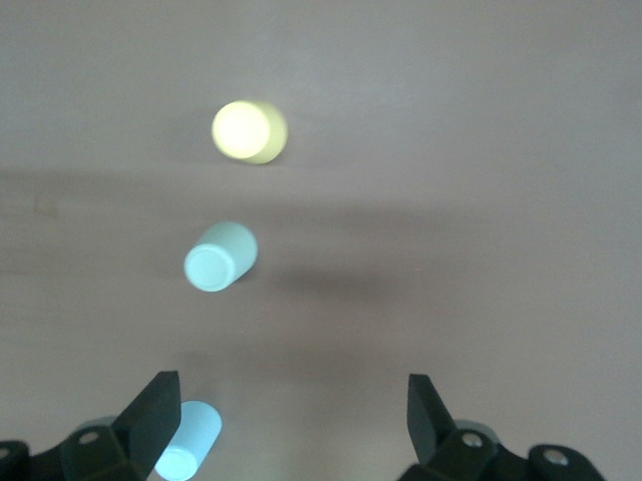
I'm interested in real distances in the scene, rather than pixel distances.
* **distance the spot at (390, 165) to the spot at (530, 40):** 209 mm.
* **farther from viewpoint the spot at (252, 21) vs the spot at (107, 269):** The spot at (107, 269).
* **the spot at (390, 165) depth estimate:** 477 mm.
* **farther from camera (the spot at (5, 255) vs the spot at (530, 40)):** The spot at (5, 255).
